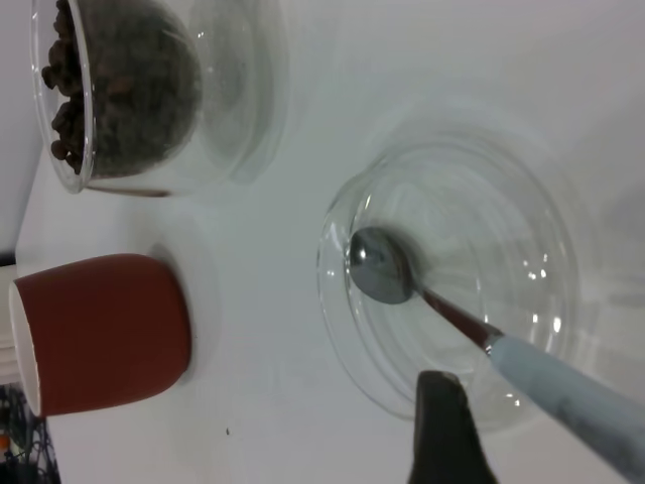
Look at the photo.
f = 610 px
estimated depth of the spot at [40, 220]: 72.4 cm
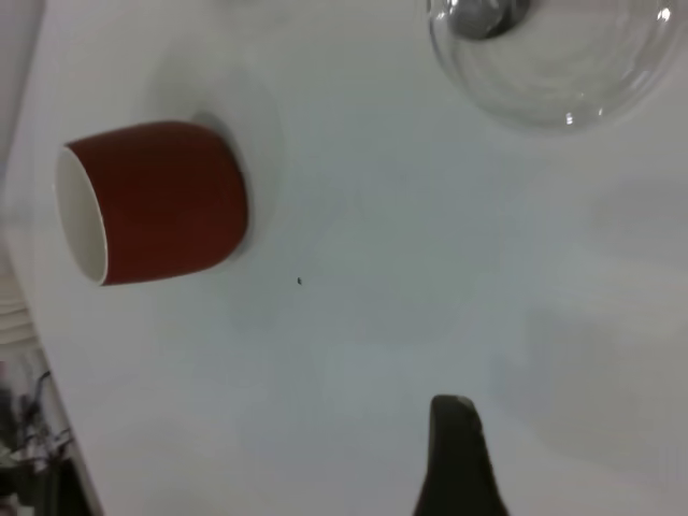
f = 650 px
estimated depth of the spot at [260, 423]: 45.9 cm
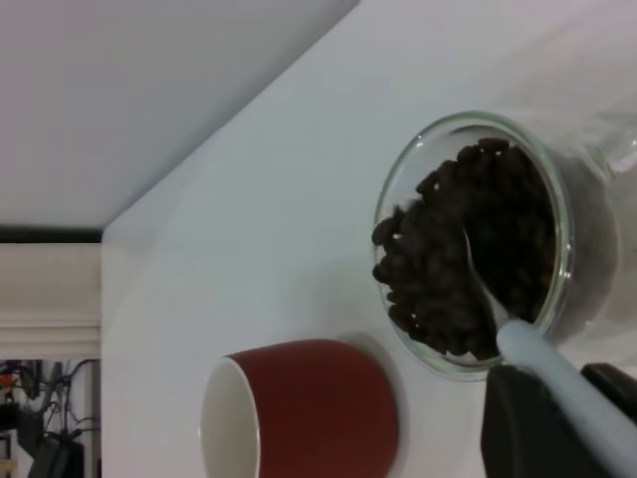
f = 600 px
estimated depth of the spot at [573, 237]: 16.8 cm
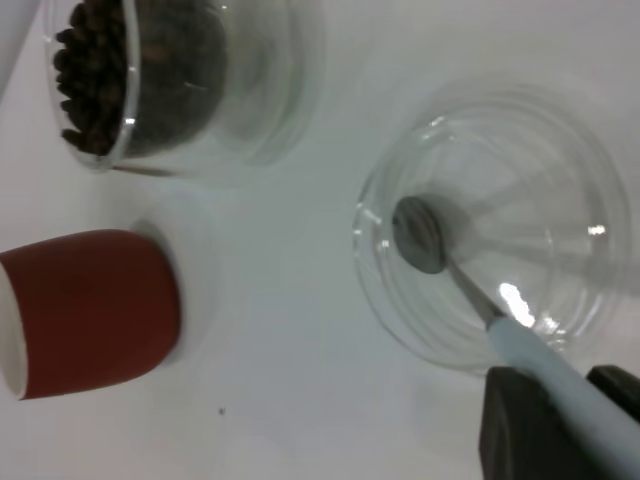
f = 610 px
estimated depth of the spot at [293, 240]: 27.6 cm
